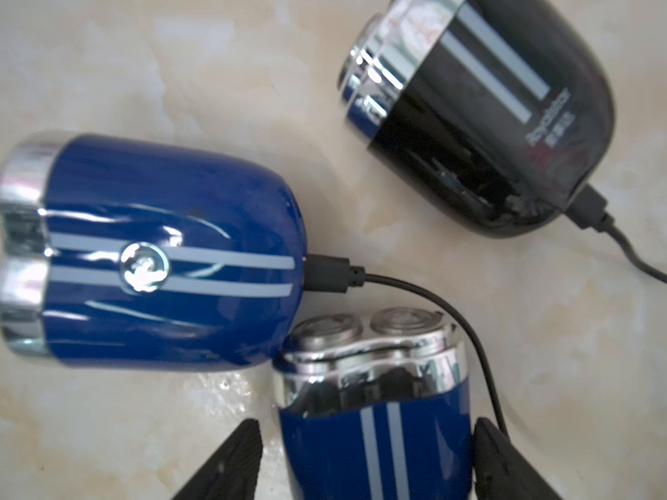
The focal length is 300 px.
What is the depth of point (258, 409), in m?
0.107
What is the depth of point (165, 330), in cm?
6.9
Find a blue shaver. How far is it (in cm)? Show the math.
Location: (372, 398)
Edges: (282, 432), (470, 422)
Size in the image = sqrt((470 - 282)^2 + (432 - 422)^2) = 188 px
Real size ≈ 4.9 cm
Distance from the camera = focal length * real size / size in the image = 300 * 4.9 / 188 = 7.8 cm
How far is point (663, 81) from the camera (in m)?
0.109
